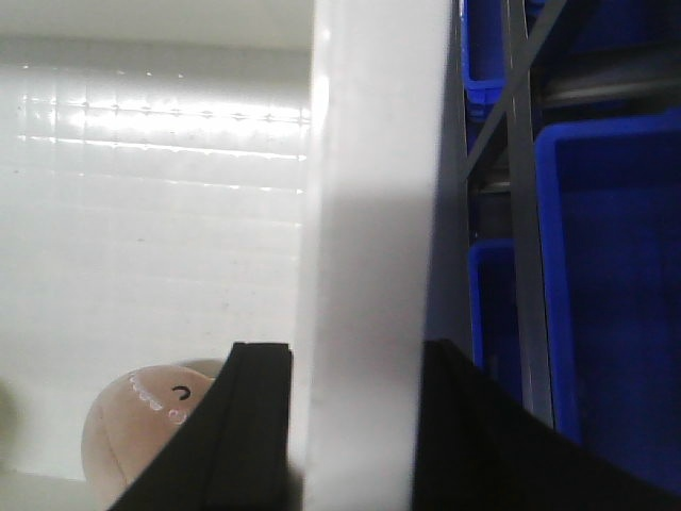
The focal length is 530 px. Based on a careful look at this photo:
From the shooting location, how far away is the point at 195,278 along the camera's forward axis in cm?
30.0

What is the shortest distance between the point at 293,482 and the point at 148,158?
0.256 m

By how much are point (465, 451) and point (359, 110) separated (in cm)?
5.3

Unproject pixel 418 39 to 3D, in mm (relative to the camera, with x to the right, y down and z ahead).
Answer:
(11, -27, 72)

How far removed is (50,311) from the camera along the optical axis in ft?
1.008

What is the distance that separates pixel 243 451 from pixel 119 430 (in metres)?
0.255

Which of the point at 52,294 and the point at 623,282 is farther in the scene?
the point at 623,282

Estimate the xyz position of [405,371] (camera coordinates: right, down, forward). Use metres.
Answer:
(0.009, 0.019, 0.075)

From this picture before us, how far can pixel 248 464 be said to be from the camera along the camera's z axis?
0.240 ft

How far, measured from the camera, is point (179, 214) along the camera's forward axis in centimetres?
30.2

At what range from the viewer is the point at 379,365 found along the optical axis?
7.4cm

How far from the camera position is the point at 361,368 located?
0.243 feet

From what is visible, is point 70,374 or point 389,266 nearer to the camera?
point 389,266

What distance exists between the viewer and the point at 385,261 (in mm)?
73

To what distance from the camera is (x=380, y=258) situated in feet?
0.240

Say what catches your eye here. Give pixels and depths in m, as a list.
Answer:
- pinkish-brown soft round ball [137,415]: 0.297 m

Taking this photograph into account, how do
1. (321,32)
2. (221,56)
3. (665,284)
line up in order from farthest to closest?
(665,284)
(221,56)
(321,32)
